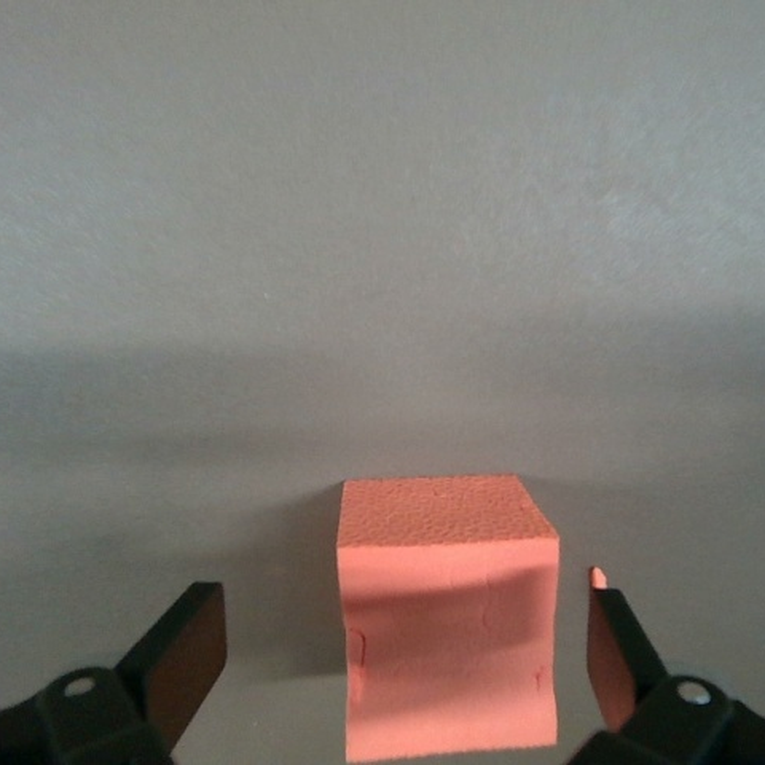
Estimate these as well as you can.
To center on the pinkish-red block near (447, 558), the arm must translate right.
